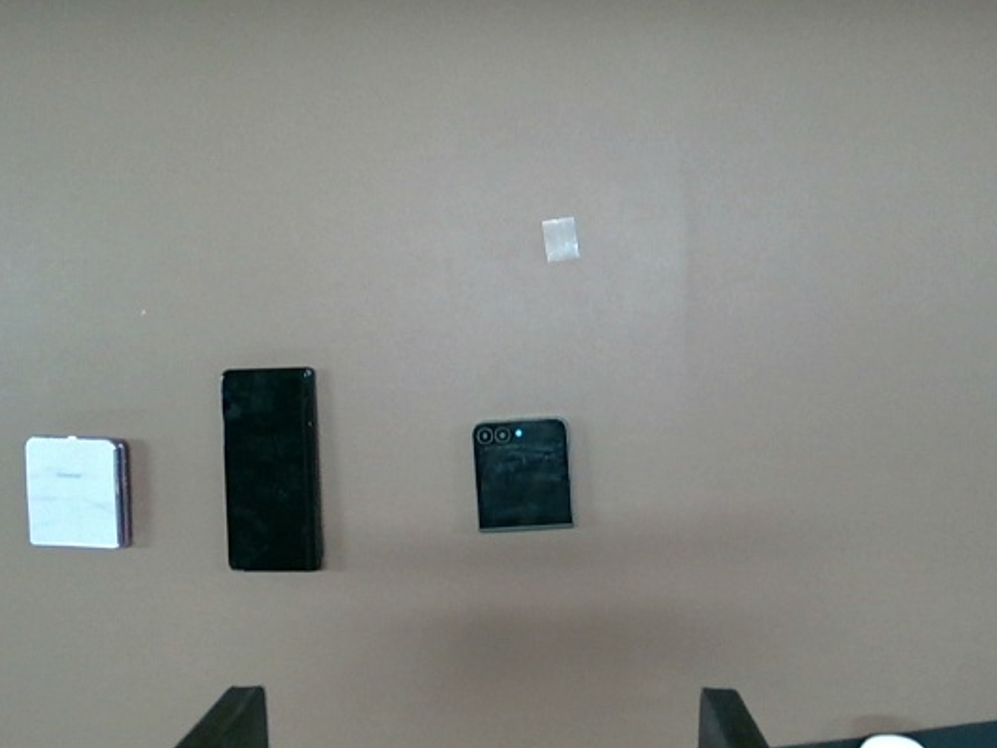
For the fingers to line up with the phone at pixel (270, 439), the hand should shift 18.8 cm to the left.
